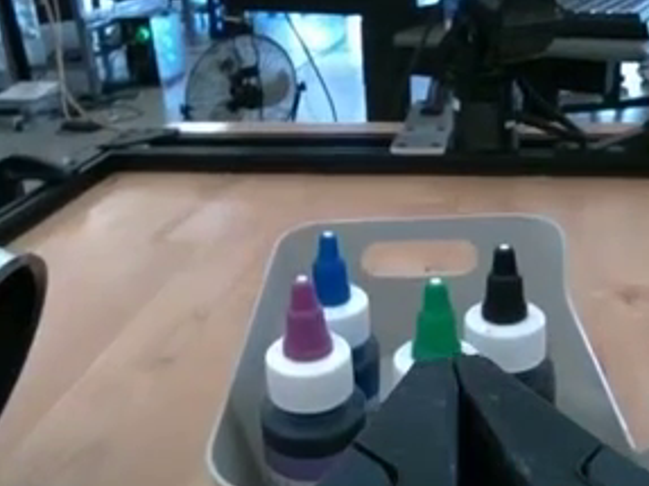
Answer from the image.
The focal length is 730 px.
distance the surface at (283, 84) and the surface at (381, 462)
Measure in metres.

3.47 m

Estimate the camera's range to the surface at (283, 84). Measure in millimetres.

3449 mm

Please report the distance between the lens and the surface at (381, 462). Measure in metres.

0.07 m

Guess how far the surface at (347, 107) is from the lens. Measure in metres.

3.18 m

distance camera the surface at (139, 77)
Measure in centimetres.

473 cm

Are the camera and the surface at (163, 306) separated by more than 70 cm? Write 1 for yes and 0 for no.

0

